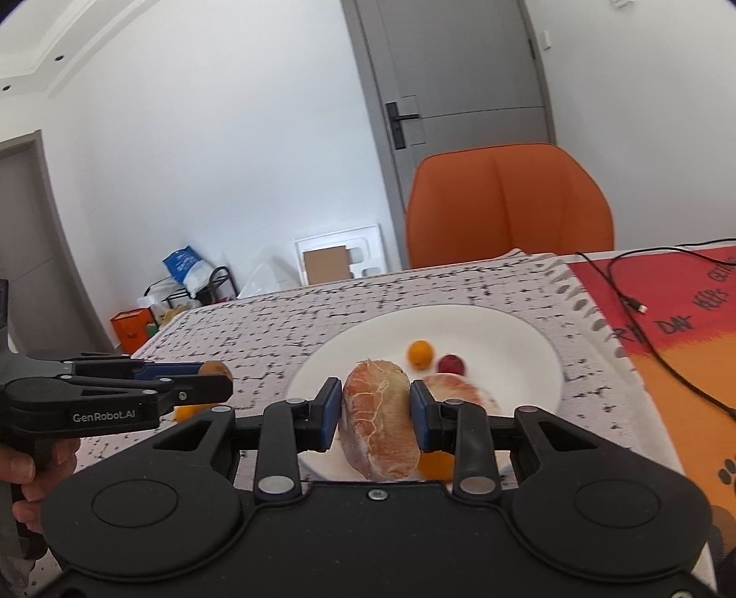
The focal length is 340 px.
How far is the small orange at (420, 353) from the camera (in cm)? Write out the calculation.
Real span ≈ 2.5 cm
Opposite edges: (411, 344), (431, 364)
Span in the image = √((431 − 411)² + (364 − 344)²) = 28 px
Depth = focal length × real span / span in the image = 340 × 2.5 / 28 = 30.4 cm
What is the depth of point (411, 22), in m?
1.220
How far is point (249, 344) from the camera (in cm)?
41.5
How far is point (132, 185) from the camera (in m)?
1.741
